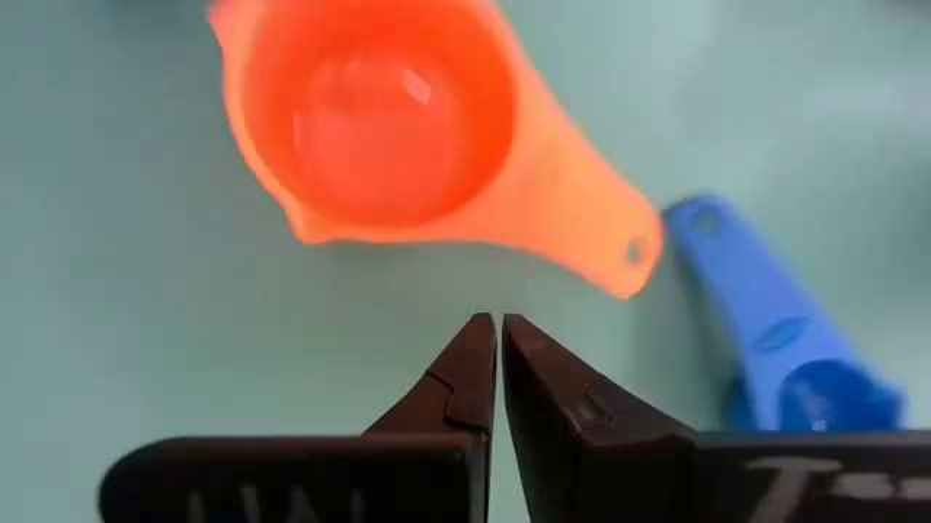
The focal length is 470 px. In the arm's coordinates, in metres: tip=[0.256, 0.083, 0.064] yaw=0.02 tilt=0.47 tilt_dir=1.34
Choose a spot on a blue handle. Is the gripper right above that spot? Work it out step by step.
Blue handle: pixel (812, 391)
Going straight down, the gripper lands at: (464, 325)
Gap right in the picture ≈ 0.148 m
Gap up in the picture ≈ -0.029 m
Picture right, in the arm's axes = (cos(yaw), sin(yaw)) = (cos(0.02), sin(0.02)) = (1.000, 0.020)
Picture up, in the arm's axes = (-sin(yaw), cos(yaw)) = (-0.020, 1.000)
Move = gap right * picture right + gap up * picture up = 0.148 * (1.000, 0.020) + (-0.029) * (-0.020, 1.000) = (0.149, -0.026) m
Target = tip + move = (0.256, 0.083) + (0.149, -0.026) = (0.405, 0.057) m
Length of the move = sqrt(0.149^2 + (-0.026)^2) = 0.151 m
Lined up (within 0.02 m)? 0.151 >= 0.02, so no
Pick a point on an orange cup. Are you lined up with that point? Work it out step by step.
Orange cup: pixel (412, 143)
Going straight down, the gripper lands at: (464, 325)
Gap right in the picture ≈ -0.022 m
Gap up in the picture ≈ 0.063 m
Picture right, in the arm's axes = (cos(yaw), sin(yaw)) = (cos(0.02), sin(0.02)) = (1.000, 0.020)
Picture up, in the arm's axes = (-sin(yaw), cos(yaw)) = (-0.020, 1.000)
Move = gap right * picture right + gap up * picture up = -0.022 * (1.000, 0.020) + 0.063 * (-0.020, 1.000) = (-0.023, 0.063) m
Target = tip + move = (0.256, 0.083) + (-0.023, 0.063) = (0.233, 0.146) m
Length of the move = sqrt((-0.023)^2 + 0.063^2) = 0.067 m
Lined up (within 0.02 m)? 0.067 >= 0.02, so no
